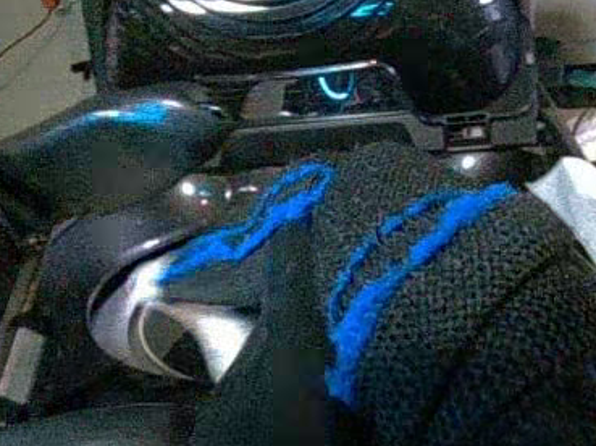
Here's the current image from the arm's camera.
Q1. How far away does the cloth near (475, 366) sit from the point where this was shot?
A1. Roughly 5.5 cm.

Q2. Quick one: depth of the point at (362, 443)?
A2. Depth: 5.8 cm.

Q3. The point at (440, 210): less than 4 cm from camera?
A3. Nope.

Q4. Check: the point at (170, 52) nearer than 30 cm to camera?
A4. Nope.

Q5. In this picture, how far from the camera is the point at (346, 57)?
A5. Looks like 65.5 cm.

Q6. What's the depth to the point at (304, 2)?
A6. It's 65.2 cm away.

Q7. Compare the depth of the point at (386, 288) and the point at (270, 70); which is closer to the camera?
A7. That would be the point at (386, 288).

